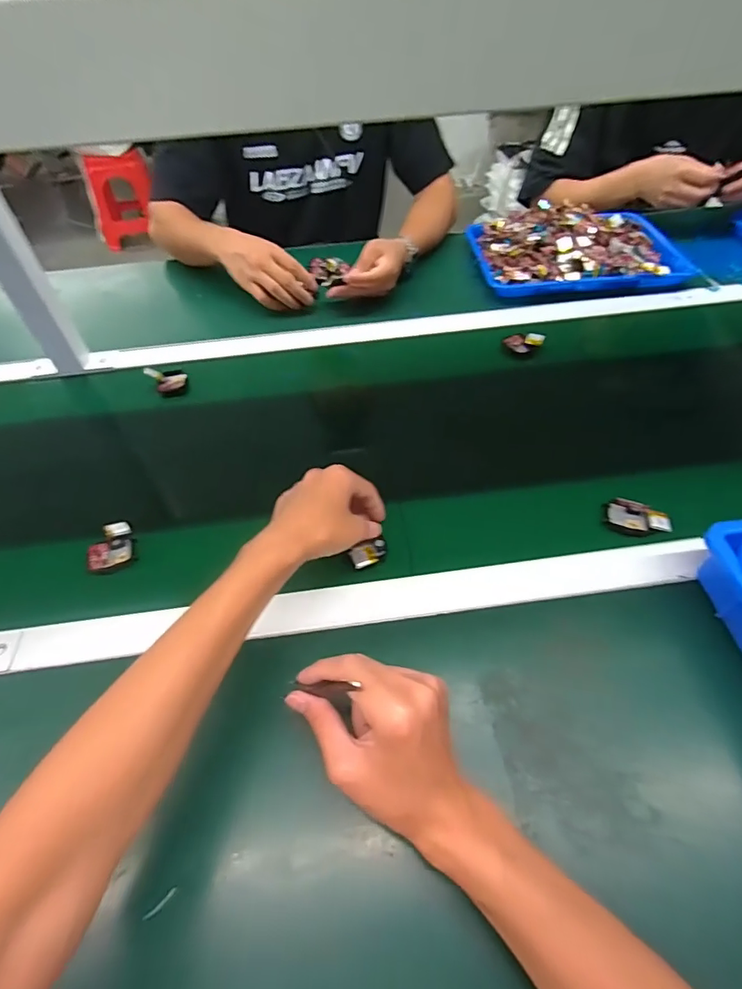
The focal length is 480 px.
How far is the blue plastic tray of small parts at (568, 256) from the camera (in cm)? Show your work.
Edge pixels: (473, 255), (672, 243)
Physical size ~ 34.2 cm
Apparent size = sqrt((672 - 473)**2 + (255 - 243)**2) = 199 px
Depth = focal length * physical size / apparent size = 480 * 34.2 / 199 = 82.5 cm
